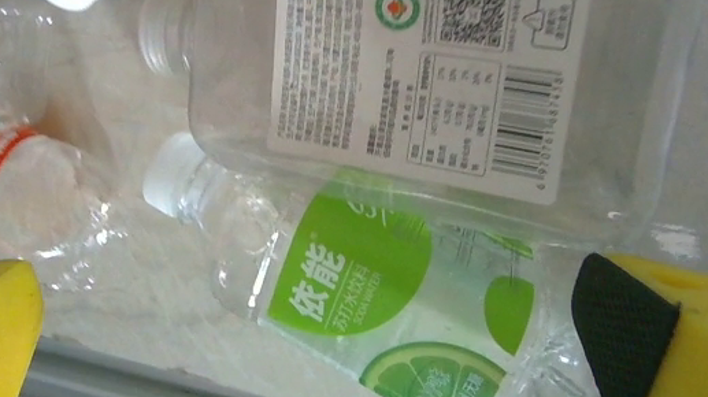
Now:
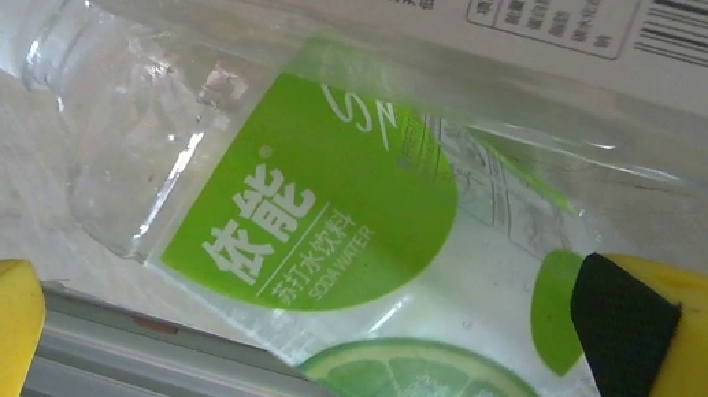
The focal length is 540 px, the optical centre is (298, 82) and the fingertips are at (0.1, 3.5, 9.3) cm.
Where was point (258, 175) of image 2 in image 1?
[312, 249]
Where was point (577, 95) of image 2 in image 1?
[472, 196]
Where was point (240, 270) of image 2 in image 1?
[312, 312]
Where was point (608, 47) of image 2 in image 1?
[478, 170]
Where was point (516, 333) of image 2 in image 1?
[479, 329]
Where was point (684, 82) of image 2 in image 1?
[520, 185]
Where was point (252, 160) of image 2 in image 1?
[307, 241]
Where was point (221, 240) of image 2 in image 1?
[298, 294]
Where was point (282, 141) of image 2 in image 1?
[322, 228]
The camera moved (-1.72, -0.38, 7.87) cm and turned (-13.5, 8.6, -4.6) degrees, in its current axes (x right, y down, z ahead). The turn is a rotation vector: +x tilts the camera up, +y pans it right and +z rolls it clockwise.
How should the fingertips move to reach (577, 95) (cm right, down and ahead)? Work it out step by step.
In image 1: (472, 196)
Lens distortion: small
Without the rotation = (472, 196) rotated by (13.5, -8.6, 4.6) degrees = (379, 75)
Disparity in x = 379 - 577 = -198 px
Pixels from centre = 379 - 298 = 81 px
Depth = (focal length * move right - pixels from centre * move ahead) / disparity = (540 * (-1.72) - 81 * 7.87) / (-198) = (-928.8 - 637.47) / (-198) = -1566.27 / (-198) = 7.9 cm
Right of the camera = (x - centre x) * depth / focal length = (577 - 298) * 7.9 / 540 = 4.1 cm
Down from the camera = (y - centre y) * depth / focal length = (95 - 82) * 7.9 / 540 = 0.2 cm
Offset = (right, down, depth) - fingertips = (4.1, 0.2, 7.9) - (0.1, 3.5, 9.3) = (4.0, -3.3, -1.4) cm
Is that point where the fingertips would close? no
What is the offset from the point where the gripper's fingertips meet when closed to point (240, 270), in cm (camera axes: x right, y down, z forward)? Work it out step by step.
In image 1: (312, 312)
Lens distortion: small
Without the rotation = (312, 312) rotated by (13.5, -8.6, 4.6) degrees = (220, 172)
Disparity in y = 172 - 270 = -98 px
Pixels from centre = 172 - 82 = 90 px
Depth = (focal length * move down - pixels from centre * move ahead) / disparity = (540 * (-0.38) - 90 * 7.87) / (-98) = (-205.2 - 708.3) / (-98) = -913.5 / (-98) = 9.3 cm
Right of the camera = (x - centre x) * depth / focal length = (240 - 298) * 9.3 / 540 = -1.0 cm
Down from the camera = (y - centre y) * depth / focal length = (270 - 82) * 9.3 / 540 = 3.2 cm
Offset = (right, down, depth) - fingertips = (-1.0, 3.2, 9.3) - (0.1, 3.5, 9.3) = (-1.1, -0.3, 0.0) cm
Is that point where the fingertips would close? yes
